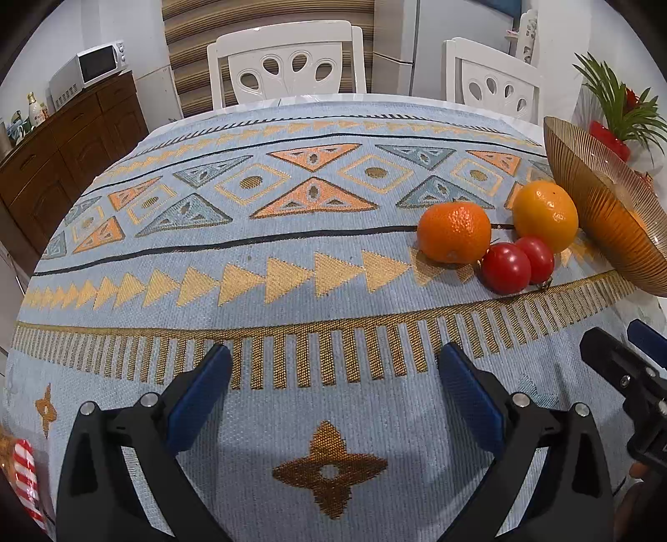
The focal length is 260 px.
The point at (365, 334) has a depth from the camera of twelve centimetres.
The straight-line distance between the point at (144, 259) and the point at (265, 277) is ten centimetres.
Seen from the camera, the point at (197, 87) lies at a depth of one hundred eighteen centimetres.
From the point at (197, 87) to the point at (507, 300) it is one hundred ninety-one centimetres.
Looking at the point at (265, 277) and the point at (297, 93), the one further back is the point at (297, 93).
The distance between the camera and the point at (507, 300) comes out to thirteen centimetres.
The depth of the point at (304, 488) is eight centimetres.
